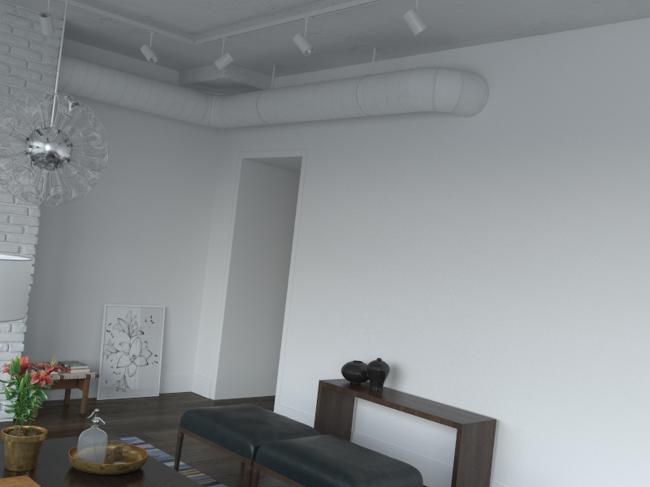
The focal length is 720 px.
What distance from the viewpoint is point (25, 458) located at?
3.48 metres

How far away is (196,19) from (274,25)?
73cm

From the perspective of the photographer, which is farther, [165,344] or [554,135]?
[165,344]

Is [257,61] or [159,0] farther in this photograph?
[257,61]

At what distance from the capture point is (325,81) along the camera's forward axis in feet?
19.3

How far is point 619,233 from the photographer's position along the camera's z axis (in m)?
4.31

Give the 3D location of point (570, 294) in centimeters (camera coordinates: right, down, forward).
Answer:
(155, 32, 451)

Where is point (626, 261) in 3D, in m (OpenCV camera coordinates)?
(1.80, 0.11, 4.26)

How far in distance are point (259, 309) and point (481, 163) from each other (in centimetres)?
330

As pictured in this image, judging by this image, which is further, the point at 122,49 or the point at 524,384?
the point at 122,49

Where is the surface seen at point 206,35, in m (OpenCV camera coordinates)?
(-0.95, -1.67, 5.80)

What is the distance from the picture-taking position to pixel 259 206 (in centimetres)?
748

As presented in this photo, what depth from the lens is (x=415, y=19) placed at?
405 cm

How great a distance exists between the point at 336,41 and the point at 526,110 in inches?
63.0

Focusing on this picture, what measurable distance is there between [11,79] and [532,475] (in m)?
4.73

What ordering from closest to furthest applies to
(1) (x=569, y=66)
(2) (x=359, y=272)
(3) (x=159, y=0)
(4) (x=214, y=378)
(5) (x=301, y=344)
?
(1) (x=569, y=66) < (3) (x=159, y=0) < (2) (x=359, y=272) < (5) (x=301, y=344) < (4) (x=214, y=378)

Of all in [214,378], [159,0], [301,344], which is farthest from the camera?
[214,378]

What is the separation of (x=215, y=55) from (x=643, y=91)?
3.67 meters

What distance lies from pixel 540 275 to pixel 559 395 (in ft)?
2.53

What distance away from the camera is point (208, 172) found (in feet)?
24.6

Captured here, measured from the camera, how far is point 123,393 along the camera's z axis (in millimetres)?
6919

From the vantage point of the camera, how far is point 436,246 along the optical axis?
5334 mm

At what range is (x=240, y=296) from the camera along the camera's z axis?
739 centimetres
